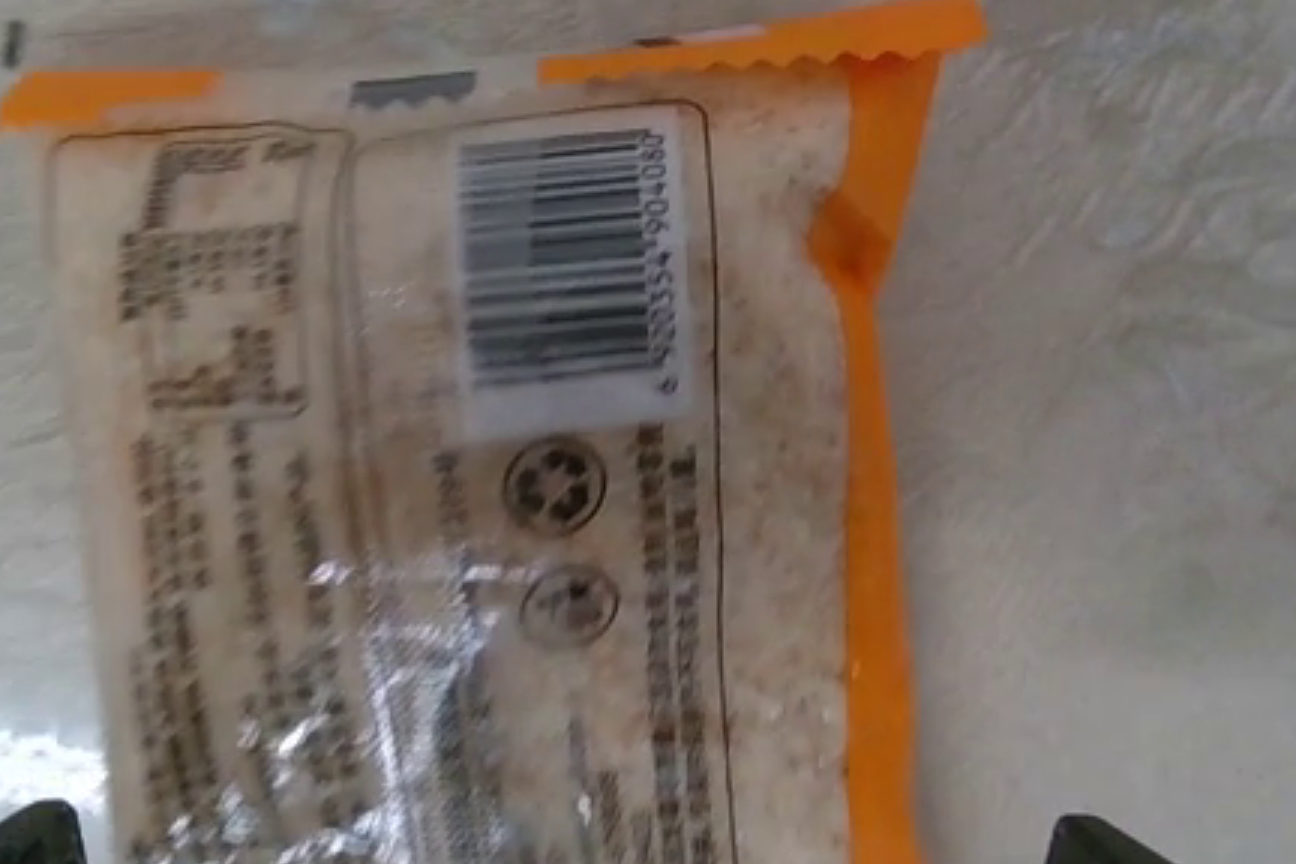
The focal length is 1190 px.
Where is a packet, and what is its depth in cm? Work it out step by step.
Pixel: (505, 643)
Edge pixels: (92, 585), (893, 517)
Size in pixels = √((893 − 92)² + (585 − 517)²) = 804 px
Actual size ≈ 6.7 cm
Depth = focal length × actual size ÷ size in pixels = 1190 × 6.7 ÷ 804 = 9.9 cm
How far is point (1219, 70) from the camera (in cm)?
9.8
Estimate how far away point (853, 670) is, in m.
0.101
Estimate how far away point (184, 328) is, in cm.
9.3
